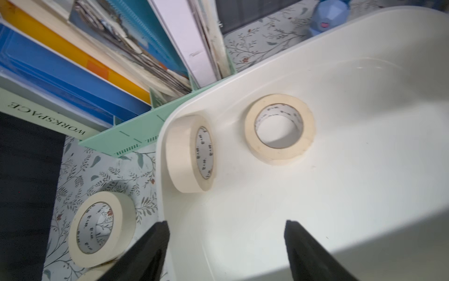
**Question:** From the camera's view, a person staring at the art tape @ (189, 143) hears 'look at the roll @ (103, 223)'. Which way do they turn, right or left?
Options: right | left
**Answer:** left

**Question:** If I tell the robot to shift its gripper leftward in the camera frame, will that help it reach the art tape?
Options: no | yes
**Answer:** yes

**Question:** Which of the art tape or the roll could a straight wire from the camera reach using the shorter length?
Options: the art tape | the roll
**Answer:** the art tape

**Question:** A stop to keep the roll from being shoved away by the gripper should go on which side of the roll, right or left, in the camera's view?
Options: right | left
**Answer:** left

